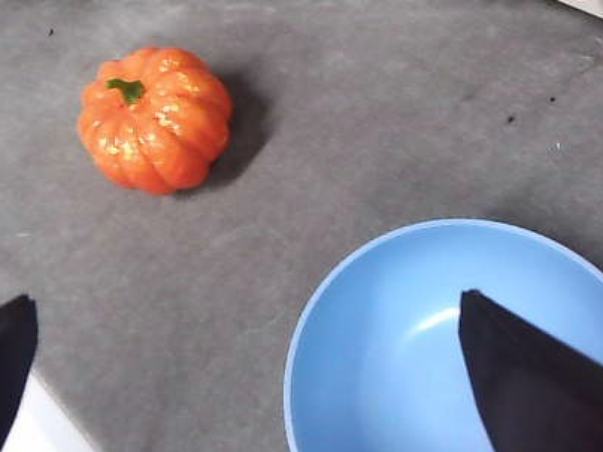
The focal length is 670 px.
**Question:** Poking the pumpkin so it moves away from the image's vertical centre line: right or left side?
1) left
2) right
**Answer:** 2)

**Question:** Which side of the pumpkin would you tap to send it toward the middle of the picture, left or right?
1) right
2) left
**Answer:** 2)

